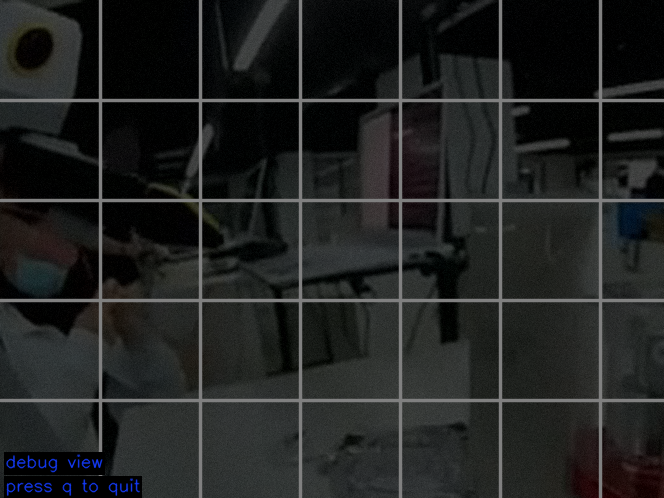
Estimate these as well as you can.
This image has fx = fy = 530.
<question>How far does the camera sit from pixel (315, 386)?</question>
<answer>604 millimeters.</answer>
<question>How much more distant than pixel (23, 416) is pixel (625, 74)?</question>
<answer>4267 millimeters.</answer>
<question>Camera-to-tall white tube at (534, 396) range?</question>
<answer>125 millimeters.</answer>
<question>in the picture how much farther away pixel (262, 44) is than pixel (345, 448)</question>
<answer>3733 millimeters.</answer>
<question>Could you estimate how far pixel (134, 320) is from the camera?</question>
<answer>966 millimeters.</answer>
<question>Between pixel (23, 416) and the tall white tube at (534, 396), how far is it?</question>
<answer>368 millimeters.</answer>
